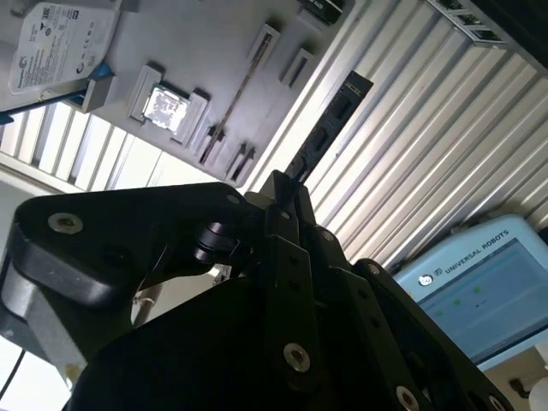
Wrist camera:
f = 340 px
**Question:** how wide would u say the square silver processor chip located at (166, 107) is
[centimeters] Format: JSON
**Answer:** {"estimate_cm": 3.5}

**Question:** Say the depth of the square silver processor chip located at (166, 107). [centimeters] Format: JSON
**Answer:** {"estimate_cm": 31.8}

